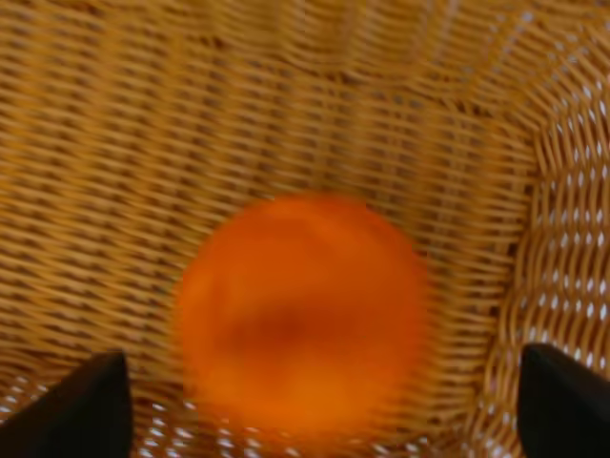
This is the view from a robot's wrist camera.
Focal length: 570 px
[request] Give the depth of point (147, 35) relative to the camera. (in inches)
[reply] Around 8.8 inches.
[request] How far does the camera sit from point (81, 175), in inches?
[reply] It's roughly 8.7 inches from the lens.
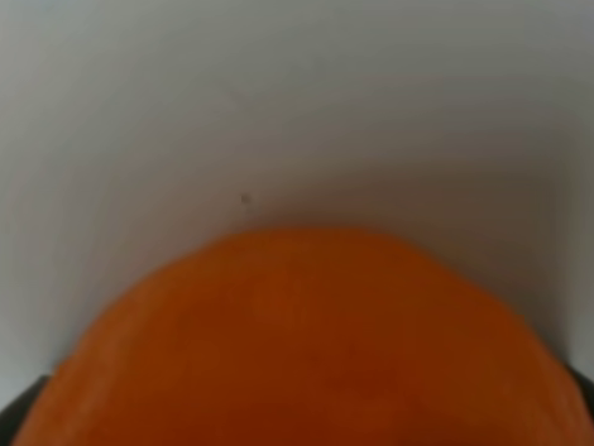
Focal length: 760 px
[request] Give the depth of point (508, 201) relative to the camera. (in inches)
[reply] Around 4.3 inches.
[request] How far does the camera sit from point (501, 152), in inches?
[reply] It's roughly 4.1 inches from the lens.
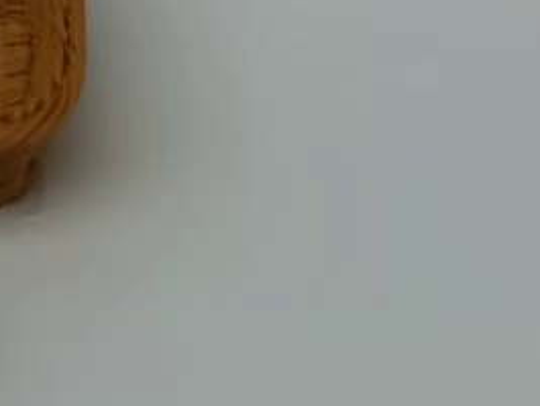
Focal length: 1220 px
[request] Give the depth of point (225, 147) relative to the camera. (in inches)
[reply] Around 23.1 inches.
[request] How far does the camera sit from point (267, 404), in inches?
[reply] It's roughly 18.6 inches from the lens.
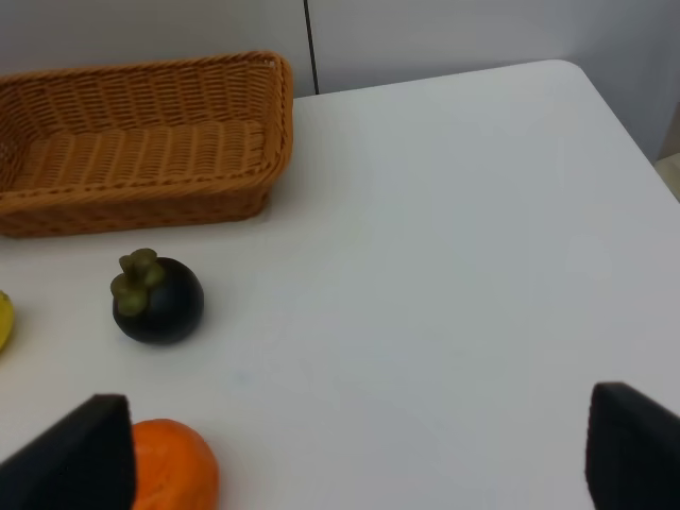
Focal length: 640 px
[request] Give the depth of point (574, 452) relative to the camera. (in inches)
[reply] Around 15.5 inches.
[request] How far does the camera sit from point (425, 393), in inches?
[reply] It's roughly 17.0 inches from the lens.
